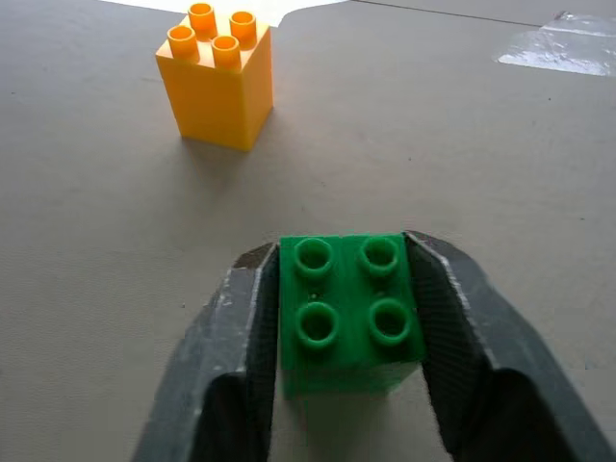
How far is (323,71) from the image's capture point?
19.8 cm

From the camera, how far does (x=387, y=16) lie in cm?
23.2

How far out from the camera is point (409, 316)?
78 mm

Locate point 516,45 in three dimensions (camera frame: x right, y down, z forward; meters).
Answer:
(0.120, -0.108, 0.217)

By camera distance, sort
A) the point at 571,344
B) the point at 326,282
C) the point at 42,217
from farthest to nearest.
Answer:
the point at 42,217 > the point at 571,344 > the point at 326,282

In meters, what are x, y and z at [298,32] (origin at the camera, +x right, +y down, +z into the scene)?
(-0.006, -0.117, 0.220)

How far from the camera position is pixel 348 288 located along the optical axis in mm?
84

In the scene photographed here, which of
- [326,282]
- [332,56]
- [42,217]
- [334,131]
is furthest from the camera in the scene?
[332,56]

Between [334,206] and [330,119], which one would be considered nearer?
[334,206]

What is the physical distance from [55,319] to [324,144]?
0.119 meters

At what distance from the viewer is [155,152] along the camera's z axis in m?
0.162

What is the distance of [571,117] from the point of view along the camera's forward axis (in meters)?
0.182

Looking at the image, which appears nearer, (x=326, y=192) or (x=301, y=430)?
(x=301, y=430)

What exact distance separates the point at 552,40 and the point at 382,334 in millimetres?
236

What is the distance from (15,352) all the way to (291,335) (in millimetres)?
90

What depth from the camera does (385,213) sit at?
146 millimetres

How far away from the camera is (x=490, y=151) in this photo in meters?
0.166

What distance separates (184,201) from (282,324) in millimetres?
84

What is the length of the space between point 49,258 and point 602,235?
0.201m

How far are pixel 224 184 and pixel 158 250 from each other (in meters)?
0.038

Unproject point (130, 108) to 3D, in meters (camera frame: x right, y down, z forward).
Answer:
(-0.084, -0.059, 0.179)

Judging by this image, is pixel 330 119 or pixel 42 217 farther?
pixel 330 119

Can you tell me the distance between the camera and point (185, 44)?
137 mm
